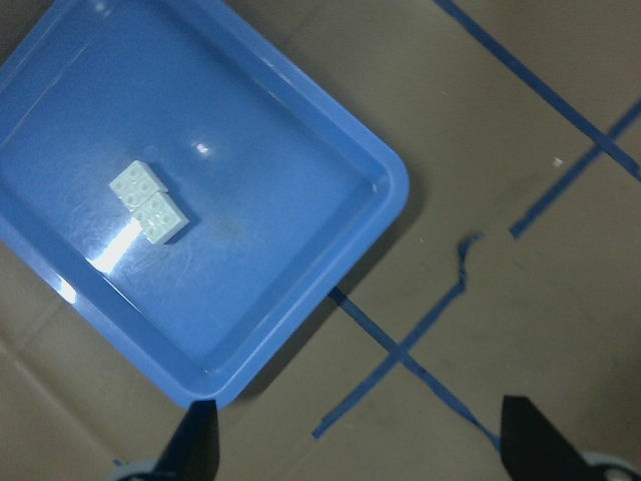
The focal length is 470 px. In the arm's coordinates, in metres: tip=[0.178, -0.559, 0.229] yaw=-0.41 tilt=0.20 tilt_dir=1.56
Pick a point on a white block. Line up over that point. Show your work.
White block: at (136, 184)
Going straight down, the gripper lands at: (360, 329)
Error right in the image ≈ -0.182 m
Error up in the image ≈ 0.124 m
Image right, in the arm's axes = (cos(yaw), sin(yaw)) = (cos(-0.41), sin(-0.41)) = (0.917, -0.399)
Image up, in the arm's axes = (-sin(yaw), cos(yaw)) = (0.399, 0.917)
Move = error right × image right + error up × image up = -0.182 × (0.917, -0.399) + 0.124 × (0.399, 0.917) = (-0.117, 0.186) m
Goal = tip + move = (0.178, -0.559) + (-0.117, 0.186) = (0.061, -0.373) m
Length of the move = √((-0.117)² + 0.186²) = 0.220 m
Lined up already (within 0.02 m)? 0.220 ≥ 0.02, so no
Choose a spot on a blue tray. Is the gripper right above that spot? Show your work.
Blue tray: at (285, 187)
Going straight down, the gripper lands at: (360, 329)
Error right in the image ≈ -0.060 m
Error up in the image ≈ 0.120 m
Image right, in the arm's axes = (cos(yaw), sin(yaw)) = (cos(-0.41), sin(-0.41)) = (0.917, -0.399)
Image up, in the arm's axes = (-sin(yaw), cos(yaw)) = (0.399, 0.917)
Move = error right × image right + error up × image up = -0.060 × (0.917, -0.399) + 0.120 × (0.399, 0.917) = (-0.007, 0.134) m
Goal = tip + move = (0.178, -0.559) + (-0.007, 0.134) = (0.171, -0.425) m
Length of the move = √((-0.007)² + 0.134²) = 0.134 m
Lined up (within 0.02 m)? 0.134 ≥ 0.02, so no
